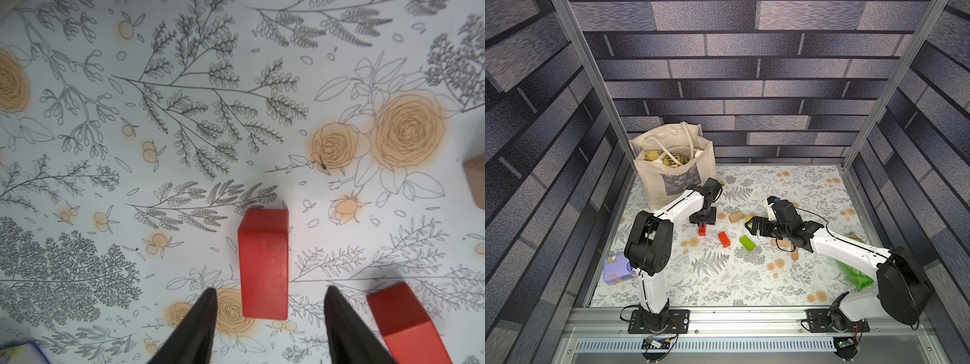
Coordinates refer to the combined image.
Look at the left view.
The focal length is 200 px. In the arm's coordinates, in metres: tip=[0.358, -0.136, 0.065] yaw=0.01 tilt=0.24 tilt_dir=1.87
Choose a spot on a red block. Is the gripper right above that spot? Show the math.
Red block: pixel (263, 267)
Spot straight below the gripper: (270, 264)
Error right in the image ≈ -0.004 m
Error up in the image ≈ -0.002 m
Image right, in the arm's axes = (cos(yaw), sin(yaw)) = (cos(0.01), sin(0.01)) = (1.000, 0.010)
Image up, in the arm's axes = (-sin(yaw), cos(yaw)) = (-0.010, 1.000)
Move = error right × image right + error up × image up = -0.004 × (1.000, 0.010) + (-0.002) × (-0.010, 1.000) = (-0.004, -0.002) m
Target = tip + move = (0.358, -0.136) + (-0.004, -0.002) = (0.354, -0.138) m
Length of the move = √((-0.004)² + (-0.002)²) = 0.004 m
Lined up (within 0.02 m)? 0.004 < 0.02, so yes
